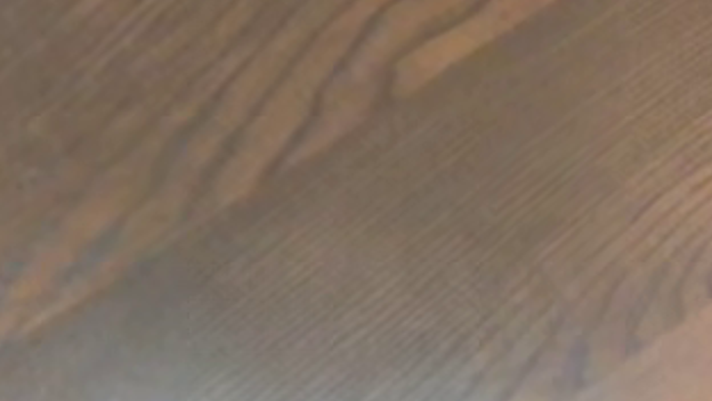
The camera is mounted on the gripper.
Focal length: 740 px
what is distance between pixel 208,101 and pixel 407,356
Answer in meters. Roughly is fine.
0.16 m
what is distance between pixel 366,176 and pixel 496,206
Answer in meters. Roughly is fine.
0.07 m
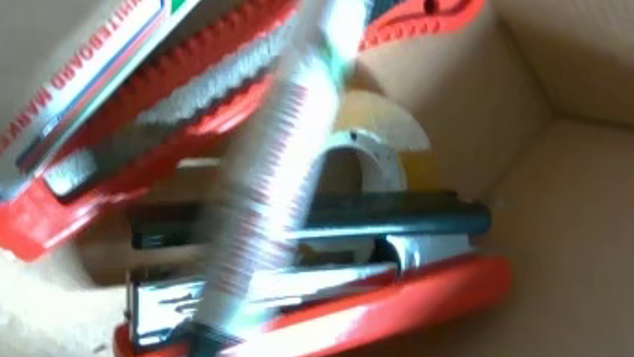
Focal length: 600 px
what is distance between pixel 156,254 and pixel 178,23
Answer in meters. Roughly is fine.
0.06 m
what is distance between pixel 193,206 and pixel 167,141
Answer in meters. Roughly is fine.
0.02 m
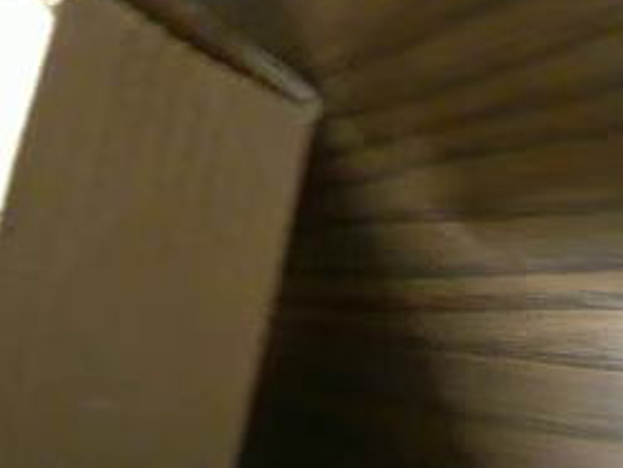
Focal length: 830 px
what is distance between pixel 494,415 and pixel 431,54
Answer in meters. Roughly is fine.
0.05 m
what is distance between pixel 189,171 and pixel 362,209
Answer in meters. Roughly is fine.
0.03 m
